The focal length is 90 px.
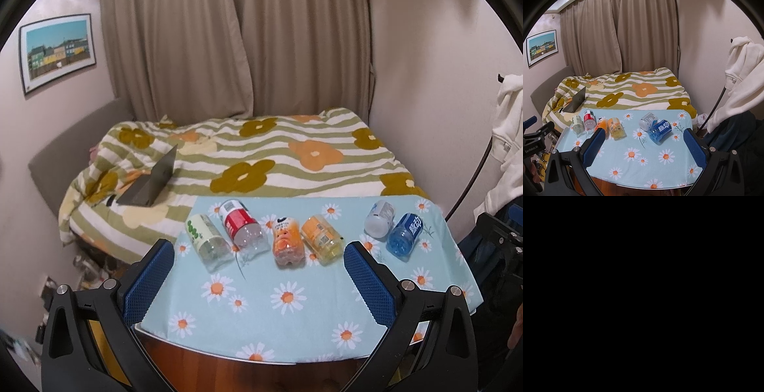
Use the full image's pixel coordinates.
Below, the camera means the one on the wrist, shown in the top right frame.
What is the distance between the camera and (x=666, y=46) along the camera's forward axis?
1329 millimetres

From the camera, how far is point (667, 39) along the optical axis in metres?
1.238

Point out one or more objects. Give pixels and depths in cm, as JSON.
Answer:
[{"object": "worktop", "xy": [628, 169], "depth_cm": 27.4}]

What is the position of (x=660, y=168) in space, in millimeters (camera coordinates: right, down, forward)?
(60, 239, 269)

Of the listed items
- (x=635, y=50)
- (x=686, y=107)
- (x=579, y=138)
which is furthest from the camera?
(x=635, y=50)

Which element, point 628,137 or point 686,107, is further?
point 686,107

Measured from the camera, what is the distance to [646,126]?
1.250 ft

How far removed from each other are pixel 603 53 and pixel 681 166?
174.1cm

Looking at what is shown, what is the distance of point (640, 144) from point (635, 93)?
2.185 feet

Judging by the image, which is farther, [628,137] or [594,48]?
[594,48]

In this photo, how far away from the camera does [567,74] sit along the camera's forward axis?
128.4 centimetres

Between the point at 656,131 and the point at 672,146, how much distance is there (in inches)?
3.89

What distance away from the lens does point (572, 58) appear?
50.02 inches

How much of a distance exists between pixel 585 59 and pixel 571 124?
1.538 meters

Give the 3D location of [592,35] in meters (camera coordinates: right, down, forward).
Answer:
(-0.888, -1.162, 1.107)

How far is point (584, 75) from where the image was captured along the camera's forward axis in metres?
1.602

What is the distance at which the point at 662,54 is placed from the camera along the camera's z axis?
1456 millimetres

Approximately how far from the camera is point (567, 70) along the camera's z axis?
51.08 inches
